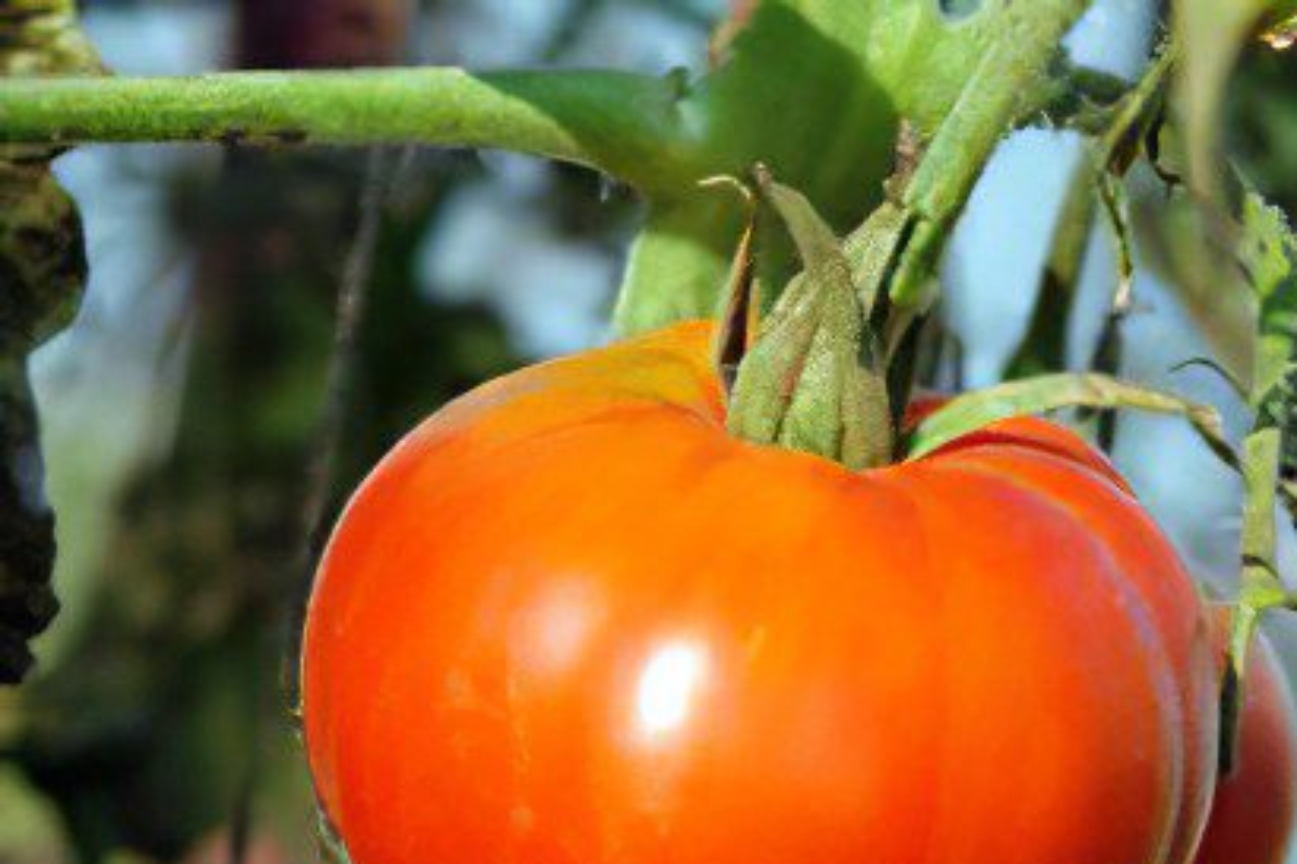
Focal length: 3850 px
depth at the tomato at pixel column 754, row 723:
32.6 cm
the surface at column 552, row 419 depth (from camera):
34.3 cm
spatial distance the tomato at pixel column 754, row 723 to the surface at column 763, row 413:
3.6 cm
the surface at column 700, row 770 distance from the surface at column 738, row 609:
1.4 cm
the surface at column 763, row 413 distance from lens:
35.0 cm
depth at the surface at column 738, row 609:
32.9 cm
